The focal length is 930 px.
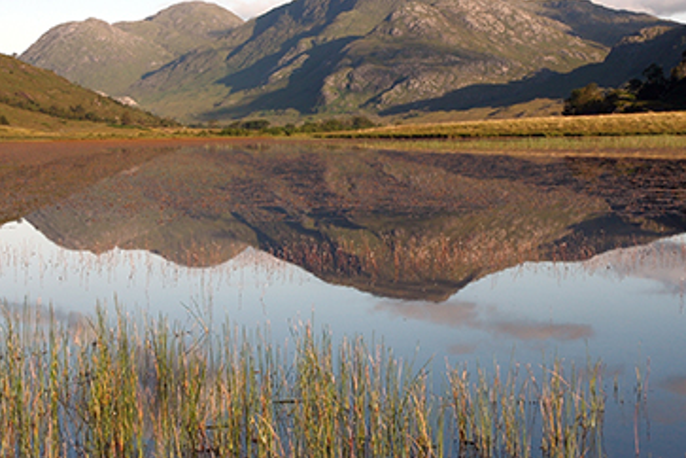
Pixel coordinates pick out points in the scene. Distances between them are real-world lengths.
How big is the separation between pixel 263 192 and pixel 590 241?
2731cm

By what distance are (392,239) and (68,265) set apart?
1091 centimetres

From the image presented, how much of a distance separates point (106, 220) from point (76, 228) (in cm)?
238

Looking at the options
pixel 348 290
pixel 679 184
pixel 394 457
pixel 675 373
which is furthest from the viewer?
pixel 679 184

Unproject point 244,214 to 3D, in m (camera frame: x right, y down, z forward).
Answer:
(-4.36, -0.62, 42.19)

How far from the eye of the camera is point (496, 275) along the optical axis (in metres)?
25.2

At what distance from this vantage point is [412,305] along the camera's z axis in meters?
21.5

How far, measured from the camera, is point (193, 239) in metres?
33.6

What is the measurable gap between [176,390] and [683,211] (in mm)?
31628

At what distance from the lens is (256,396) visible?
13.4m

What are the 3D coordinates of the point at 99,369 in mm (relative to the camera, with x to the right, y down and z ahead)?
(-3429, 1998, 13417)

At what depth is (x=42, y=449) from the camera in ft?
39.7

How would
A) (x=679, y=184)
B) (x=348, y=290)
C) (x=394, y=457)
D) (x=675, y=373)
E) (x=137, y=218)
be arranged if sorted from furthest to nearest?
1. (x=679, y=184)
2. (x=137, y=218)
3. (x=348, y=290)
4. (x=675, y=373)
5. (x=394, y=457)

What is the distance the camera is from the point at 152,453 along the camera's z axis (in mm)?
12104

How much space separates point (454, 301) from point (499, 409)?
9.27 metres

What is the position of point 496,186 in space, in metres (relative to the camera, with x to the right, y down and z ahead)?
(9.16, -2.52, 54.90)

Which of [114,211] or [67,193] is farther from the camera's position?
[67,193]

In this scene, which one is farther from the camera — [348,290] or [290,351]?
[348,290]

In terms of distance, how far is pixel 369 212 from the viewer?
42.3 meters

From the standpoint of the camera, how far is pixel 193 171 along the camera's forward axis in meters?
78.8

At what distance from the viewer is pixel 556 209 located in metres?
41.6

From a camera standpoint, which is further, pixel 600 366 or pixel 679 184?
pixel 679 184

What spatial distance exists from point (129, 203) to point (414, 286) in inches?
1075
